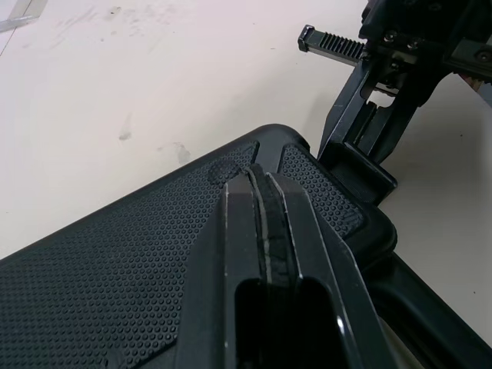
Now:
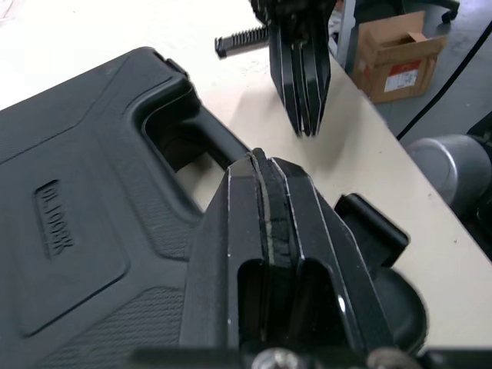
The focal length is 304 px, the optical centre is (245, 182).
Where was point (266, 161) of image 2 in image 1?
on the gripper
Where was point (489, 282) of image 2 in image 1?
out of view
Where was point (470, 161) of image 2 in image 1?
out of view
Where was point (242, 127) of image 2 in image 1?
hidden
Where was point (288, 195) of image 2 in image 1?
on the gripper
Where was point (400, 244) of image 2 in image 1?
on the gripper
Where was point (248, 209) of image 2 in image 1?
on the gripper
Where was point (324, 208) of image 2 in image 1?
on the gripper
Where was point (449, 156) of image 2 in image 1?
out of view
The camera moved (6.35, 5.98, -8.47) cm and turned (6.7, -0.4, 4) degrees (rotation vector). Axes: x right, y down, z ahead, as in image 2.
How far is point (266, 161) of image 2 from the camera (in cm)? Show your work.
Match in image 1: it moves with the camera, so can't triangulate
Depth ≈ 9.5 cm
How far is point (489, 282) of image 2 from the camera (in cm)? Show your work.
Match in image 1: out of view, so can't triangulate
Depth ≈ 14.8 cm
